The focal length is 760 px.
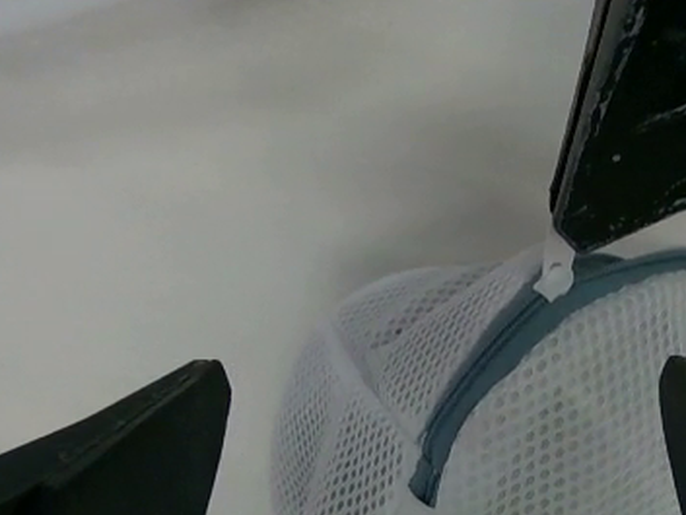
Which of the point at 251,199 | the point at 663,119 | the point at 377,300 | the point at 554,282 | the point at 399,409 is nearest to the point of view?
the point at 663,119

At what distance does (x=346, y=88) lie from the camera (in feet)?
1.21

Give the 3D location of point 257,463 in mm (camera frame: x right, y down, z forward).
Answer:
(-40, 98, 366)

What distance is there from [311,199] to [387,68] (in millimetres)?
71

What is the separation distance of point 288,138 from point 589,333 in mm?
218

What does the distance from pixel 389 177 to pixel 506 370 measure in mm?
180

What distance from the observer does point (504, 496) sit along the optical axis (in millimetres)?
195

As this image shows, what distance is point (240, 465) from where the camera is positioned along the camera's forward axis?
0.37 meters

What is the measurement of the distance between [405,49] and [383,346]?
17.0 cm

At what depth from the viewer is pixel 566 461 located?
0.640 ft

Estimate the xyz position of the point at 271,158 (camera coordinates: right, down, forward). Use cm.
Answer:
(-3.4, -4.8, 37.8)

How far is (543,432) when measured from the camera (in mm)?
193

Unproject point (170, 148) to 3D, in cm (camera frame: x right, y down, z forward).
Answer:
(-8.6, -5.4, 39.7)

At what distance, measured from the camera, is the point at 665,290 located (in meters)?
0.20

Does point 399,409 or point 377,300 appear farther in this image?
point 377,300

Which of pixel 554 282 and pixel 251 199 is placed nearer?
pixel 554 282

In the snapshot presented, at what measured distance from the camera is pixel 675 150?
0.15 m

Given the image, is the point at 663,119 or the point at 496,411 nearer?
the point at 663,119

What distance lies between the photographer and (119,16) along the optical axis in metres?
0.41

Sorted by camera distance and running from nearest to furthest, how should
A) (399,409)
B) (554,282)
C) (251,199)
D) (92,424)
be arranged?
(92,424) < (554,282) < (399,409) < (251,199)

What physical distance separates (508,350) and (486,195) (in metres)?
0.16

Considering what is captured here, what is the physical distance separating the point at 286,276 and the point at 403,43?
124 millimetres

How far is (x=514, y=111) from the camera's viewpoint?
1.116 feet
